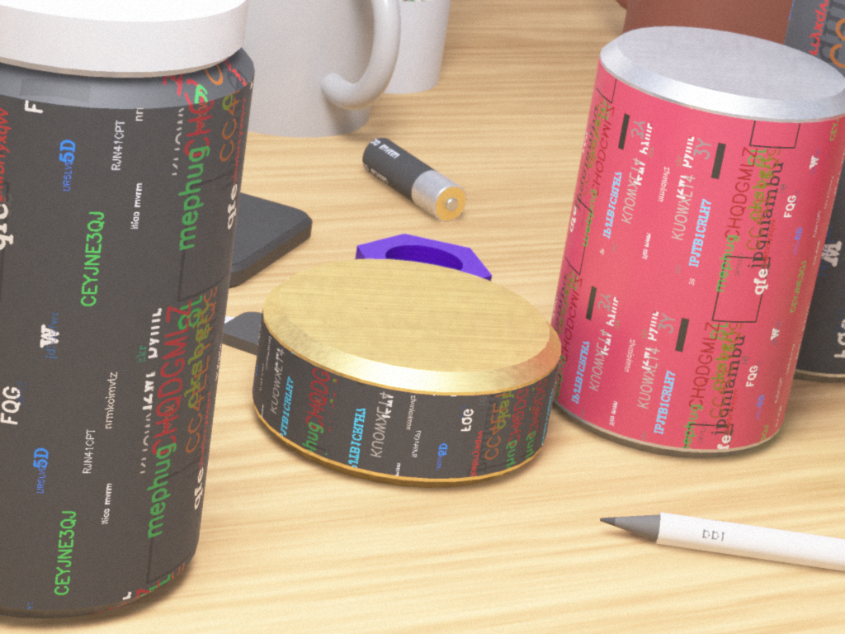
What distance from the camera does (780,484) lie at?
0.63 m

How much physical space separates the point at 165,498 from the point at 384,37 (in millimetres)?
336

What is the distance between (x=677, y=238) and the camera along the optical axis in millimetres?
612

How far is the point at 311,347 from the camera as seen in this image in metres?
0.59

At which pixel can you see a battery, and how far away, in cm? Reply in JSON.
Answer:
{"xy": [414, 179], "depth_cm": 79.5}

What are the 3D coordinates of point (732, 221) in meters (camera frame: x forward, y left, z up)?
(0.608, -0.085, 0.026)

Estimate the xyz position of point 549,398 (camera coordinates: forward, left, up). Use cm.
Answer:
(61.5, -3.5, -2.3)

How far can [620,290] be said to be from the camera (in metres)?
0.62

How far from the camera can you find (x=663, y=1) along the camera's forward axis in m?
0.94

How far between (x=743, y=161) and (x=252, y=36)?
0.29 metres

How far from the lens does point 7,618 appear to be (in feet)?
1.68

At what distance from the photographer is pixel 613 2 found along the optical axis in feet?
3.66

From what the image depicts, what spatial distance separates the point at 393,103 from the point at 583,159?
0.28 metres

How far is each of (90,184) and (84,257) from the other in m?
0.02

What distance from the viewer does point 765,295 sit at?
0.62m

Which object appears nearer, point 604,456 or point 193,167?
point 193,167

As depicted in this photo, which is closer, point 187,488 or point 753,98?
point 187,488

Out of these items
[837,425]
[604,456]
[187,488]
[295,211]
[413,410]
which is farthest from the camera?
[295,211]
